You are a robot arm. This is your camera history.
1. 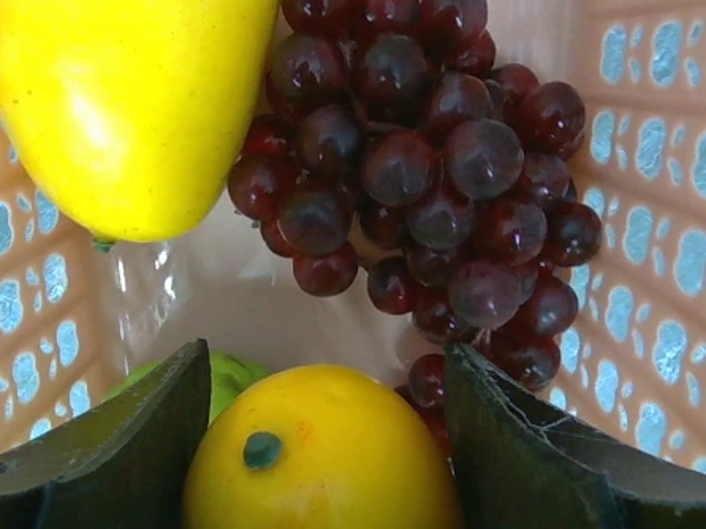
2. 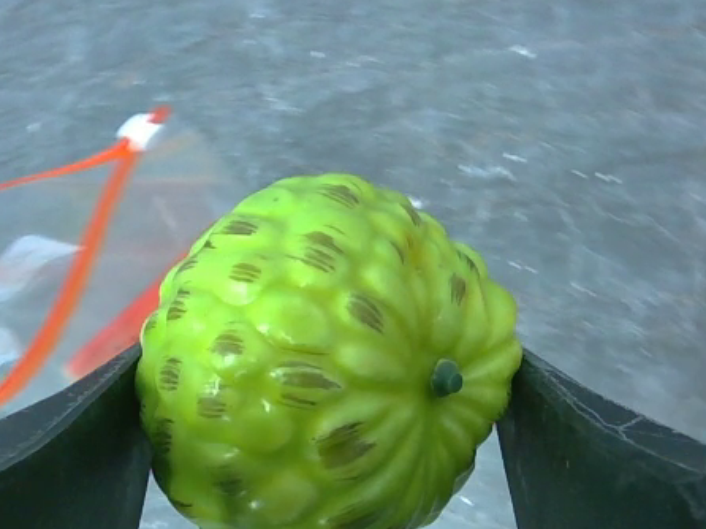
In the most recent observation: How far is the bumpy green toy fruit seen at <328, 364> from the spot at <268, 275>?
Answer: About 0.7 inches, straight-line.
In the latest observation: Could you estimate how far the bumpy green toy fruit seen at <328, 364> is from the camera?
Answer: Approximately 3.7 inches.
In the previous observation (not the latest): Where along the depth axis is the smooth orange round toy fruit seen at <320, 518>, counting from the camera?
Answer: 3.8 inches.
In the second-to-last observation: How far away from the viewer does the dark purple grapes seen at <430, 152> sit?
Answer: Somewhere near 5.8 inches.
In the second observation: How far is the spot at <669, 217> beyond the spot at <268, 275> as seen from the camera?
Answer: by 10.8 inches
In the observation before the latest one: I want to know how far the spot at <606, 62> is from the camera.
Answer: About 6.8 inches from the camera.
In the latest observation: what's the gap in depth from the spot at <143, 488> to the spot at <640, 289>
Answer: I'd say 9.7 inches.
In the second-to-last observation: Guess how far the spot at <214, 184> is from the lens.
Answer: About 6.3 inches from the camera.
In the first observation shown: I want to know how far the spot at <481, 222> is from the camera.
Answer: Close to 6.4 inches.
